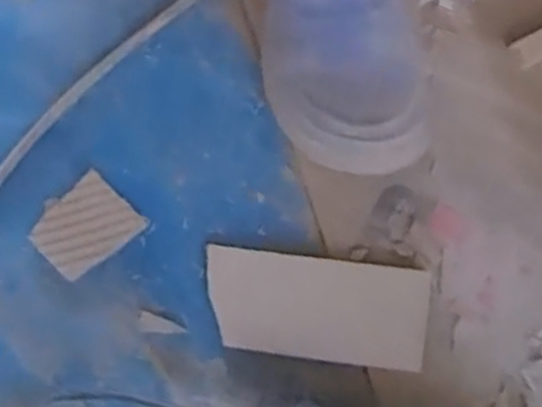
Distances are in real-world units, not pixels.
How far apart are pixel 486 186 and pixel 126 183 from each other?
0.880 feet

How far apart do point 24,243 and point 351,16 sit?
0.953 ft

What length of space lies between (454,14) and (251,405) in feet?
1.08

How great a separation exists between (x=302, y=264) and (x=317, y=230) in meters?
0.03

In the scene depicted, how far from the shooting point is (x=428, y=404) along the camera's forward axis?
507 millimetres

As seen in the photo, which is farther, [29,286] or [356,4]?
[29,286]

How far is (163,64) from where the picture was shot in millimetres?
589

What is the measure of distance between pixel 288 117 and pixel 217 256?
11.3cm

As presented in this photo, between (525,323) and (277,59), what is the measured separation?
9.89 inches

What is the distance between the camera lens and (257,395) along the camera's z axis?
52.3cm

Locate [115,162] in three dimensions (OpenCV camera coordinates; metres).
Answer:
(-0.120, -0.032, 0.571)

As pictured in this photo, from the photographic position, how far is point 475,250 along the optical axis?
1.745ft

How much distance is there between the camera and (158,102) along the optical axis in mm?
583

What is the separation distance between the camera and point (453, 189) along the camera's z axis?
21.49 inches

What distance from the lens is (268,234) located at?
551mm

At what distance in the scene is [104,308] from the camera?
546 millimetres

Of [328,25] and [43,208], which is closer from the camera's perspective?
[328,25]

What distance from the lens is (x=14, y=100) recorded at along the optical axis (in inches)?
23.29

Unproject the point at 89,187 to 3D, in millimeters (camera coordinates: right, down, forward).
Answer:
(-138, -12, 564)

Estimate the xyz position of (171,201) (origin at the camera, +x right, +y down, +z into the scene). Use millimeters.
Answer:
(-75, -2, 563)

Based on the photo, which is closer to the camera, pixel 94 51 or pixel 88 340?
pixel 88 340
